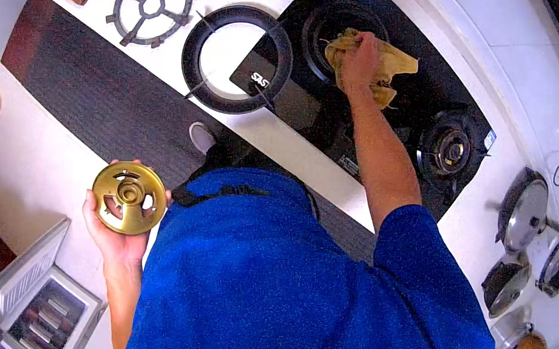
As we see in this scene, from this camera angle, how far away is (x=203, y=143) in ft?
4.498

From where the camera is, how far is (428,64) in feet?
2.058

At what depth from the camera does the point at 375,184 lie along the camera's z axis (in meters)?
0.420

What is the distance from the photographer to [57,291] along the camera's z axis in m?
1.356

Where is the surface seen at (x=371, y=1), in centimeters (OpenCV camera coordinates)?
(23.5, -43.0, 55.9)

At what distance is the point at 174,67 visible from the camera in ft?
1.863

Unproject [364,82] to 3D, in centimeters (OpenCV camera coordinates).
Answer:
(17.3, -18.4, 51.4)

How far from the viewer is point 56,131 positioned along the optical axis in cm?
125.1

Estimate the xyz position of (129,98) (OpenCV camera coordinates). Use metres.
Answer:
(-0.786, -0.392, 1.242)

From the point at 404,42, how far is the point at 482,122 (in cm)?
36.6

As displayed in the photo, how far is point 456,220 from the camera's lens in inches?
32.80

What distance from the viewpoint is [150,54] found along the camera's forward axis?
0.553 m

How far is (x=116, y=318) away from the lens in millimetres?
339

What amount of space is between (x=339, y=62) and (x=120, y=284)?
607 mm
